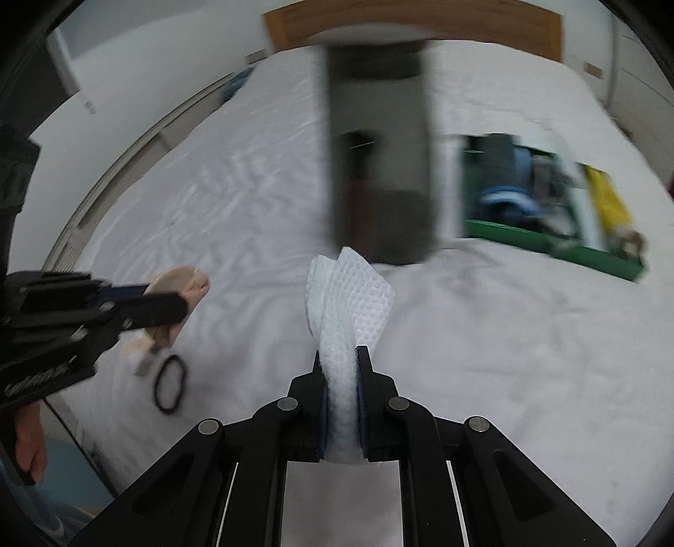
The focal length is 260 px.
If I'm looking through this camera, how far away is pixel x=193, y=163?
49.0 centimetres
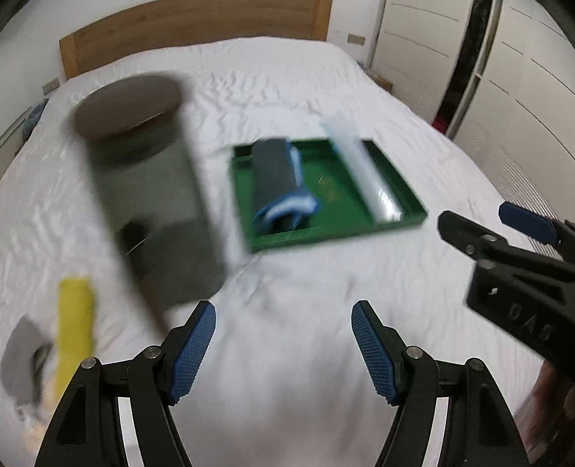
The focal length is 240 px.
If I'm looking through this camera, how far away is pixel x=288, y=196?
30.0 centimetres
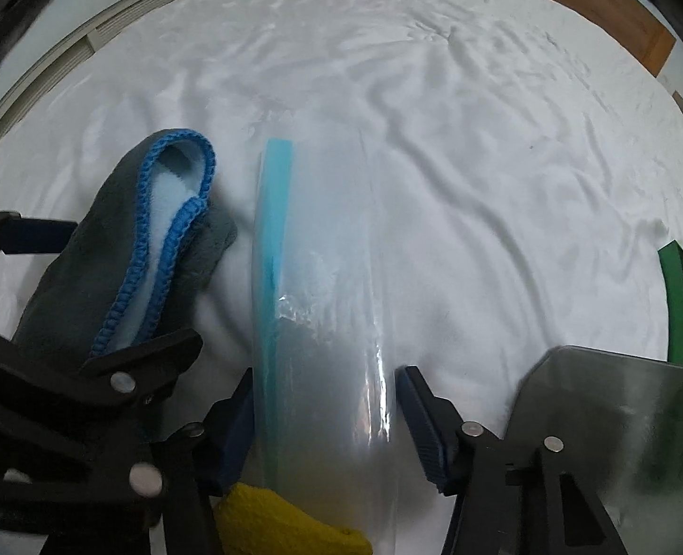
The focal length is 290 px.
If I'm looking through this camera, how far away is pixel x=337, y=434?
9.9 centimetres
